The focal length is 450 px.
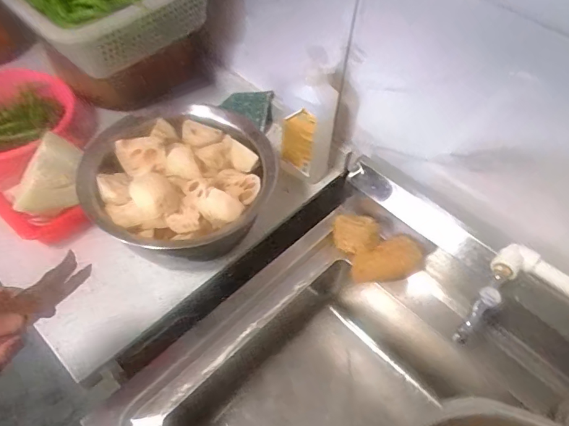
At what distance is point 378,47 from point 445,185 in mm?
256

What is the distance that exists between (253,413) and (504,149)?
62.6 cm

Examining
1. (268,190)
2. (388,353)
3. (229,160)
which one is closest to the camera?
(268,190)

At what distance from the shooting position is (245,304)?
2.427 ft

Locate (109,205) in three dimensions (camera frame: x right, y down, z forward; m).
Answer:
(-0.262, -0.012, 0.666)

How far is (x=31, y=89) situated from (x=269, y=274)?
2.056 feet

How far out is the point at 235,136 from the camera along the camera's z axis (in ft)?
2.451

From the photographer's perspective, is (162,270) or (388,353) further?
(388,353)

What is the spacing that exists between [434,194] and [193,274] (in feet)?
1.427

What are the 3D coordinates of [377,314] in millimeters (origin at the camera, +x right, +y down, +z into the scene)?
(186, 204, 893)

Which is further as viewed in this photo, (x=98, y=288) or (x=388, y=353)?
(x=388, y=353)

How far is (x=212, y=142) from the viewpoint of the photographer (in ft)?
2.481

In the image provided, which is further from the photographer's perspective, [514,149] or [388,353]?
[388,353]

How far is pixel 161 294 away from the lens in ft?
2.379

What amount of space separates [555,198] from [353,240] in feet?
1.059

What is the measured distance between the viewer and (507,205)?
2.371 feet

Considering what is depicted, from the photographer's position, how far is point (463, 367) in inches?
33.01

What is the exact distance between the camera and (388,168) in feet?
2.554

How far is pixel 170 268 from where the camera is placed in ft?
2.425

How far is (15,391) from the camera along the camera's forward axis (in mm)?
618

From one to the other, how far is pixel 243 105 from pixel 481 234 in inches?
20.69

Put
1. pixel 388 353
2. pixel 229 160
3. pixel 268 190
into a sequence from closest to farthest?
pixel 268 190, pixel 229 160, pixel 388 353

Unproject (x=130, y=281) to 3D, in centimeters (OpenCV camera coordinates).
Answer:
(-25.0, 11.1, 72.5)
